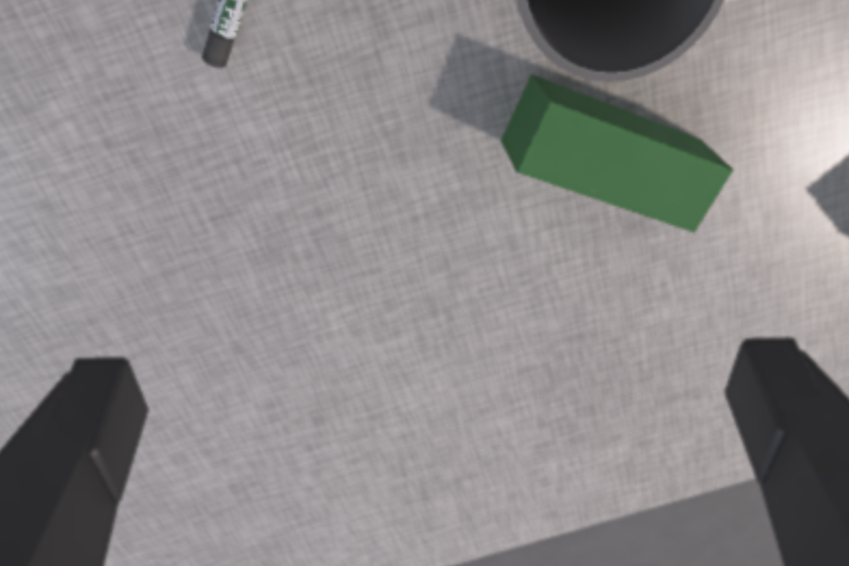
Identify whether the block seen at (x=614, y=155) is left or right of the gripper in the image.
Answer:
Right!
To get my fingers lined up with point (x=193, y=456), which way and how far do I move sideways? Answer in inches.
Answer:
About 5.3 in left, I think.
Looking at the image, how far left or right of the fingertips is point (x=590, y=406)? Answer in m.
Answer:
I'd say 0.096 m right.
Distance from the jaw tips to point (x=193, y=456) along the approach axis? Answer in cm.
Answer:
I'd say 20.8 cm.
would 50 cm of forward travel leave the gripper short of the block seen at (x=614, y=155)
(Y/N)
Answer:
N
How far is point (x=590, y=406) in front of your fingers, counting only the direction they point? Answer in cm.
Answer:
23.3 cm forward.
